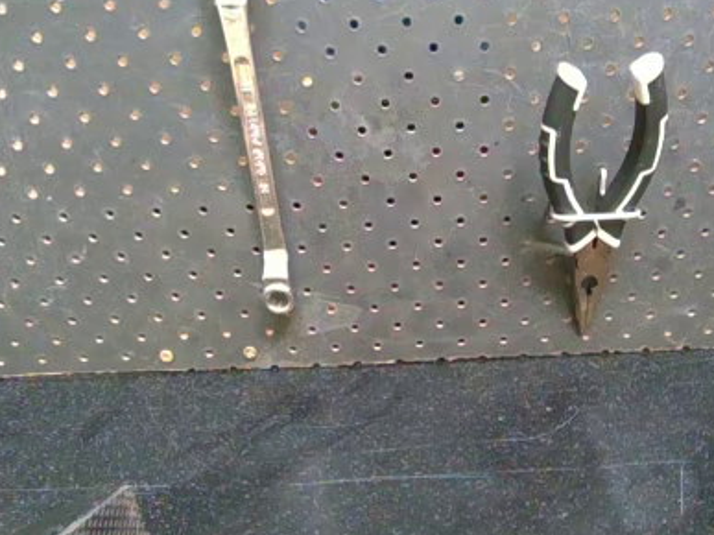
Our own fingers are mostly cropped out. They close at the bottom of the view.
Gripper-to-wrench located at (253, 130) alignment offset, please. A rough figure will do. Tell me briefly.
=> Approximately 99 millimeters to the left and 14 millimeters up.
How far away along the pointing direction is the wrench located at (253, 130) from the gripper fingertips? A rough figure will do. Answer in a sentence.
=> The wrench located at (253, 130) is 236 millimeters ahead.
